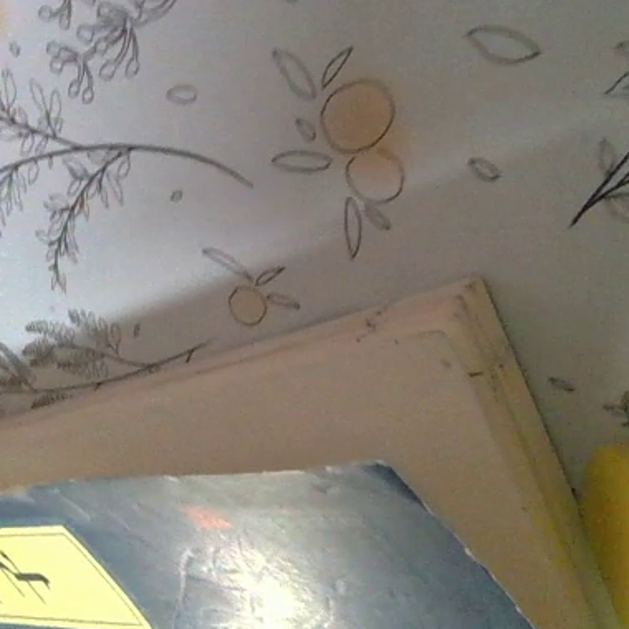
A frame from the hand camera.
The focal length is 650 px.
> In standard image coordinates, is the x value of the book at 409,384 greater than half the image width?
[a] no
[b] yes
b
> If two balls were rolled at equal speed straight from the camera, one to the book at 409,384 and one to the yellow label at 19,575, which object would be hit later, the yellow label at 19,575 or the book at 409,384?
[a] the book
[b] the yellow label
b
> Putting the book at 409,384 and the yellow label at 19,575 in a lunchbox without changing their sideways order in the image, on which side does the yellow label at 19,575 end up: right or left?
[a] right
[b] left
b
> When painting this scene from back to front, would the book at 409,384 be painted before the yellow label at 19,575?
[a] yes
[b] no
b
